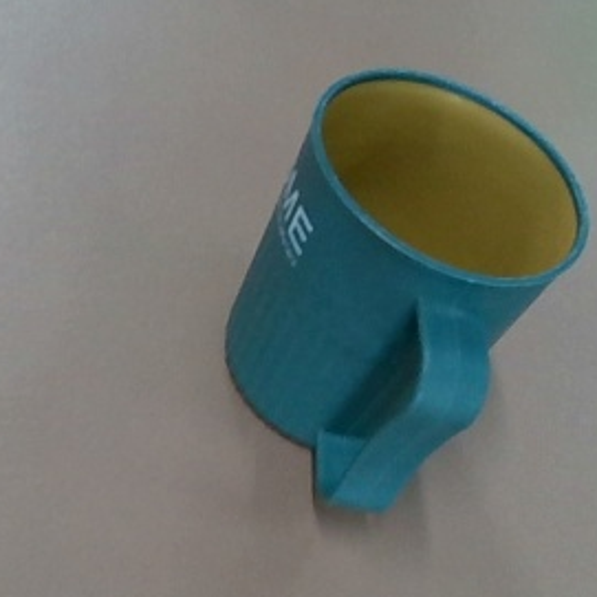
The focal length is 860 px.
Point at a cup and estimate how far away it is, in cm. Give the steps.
Location: (428, 216)
Endpoints: (285, 435), (496, 104)
Size in the image = √((496 − 285)² + (435 − 104)²) = 393 px
Actual size ≈ 11.9 cm
Distance = focal length × actual size / size in the image = 860 × 11.9 / 393 = 26.0 cm
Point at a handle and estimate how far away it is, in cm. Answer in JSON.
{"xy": [368, 459], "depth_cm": 22.6}
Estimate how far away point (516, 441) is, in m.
0.296
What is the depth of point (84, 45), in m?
0.374
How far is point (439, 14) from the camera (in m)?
0.474
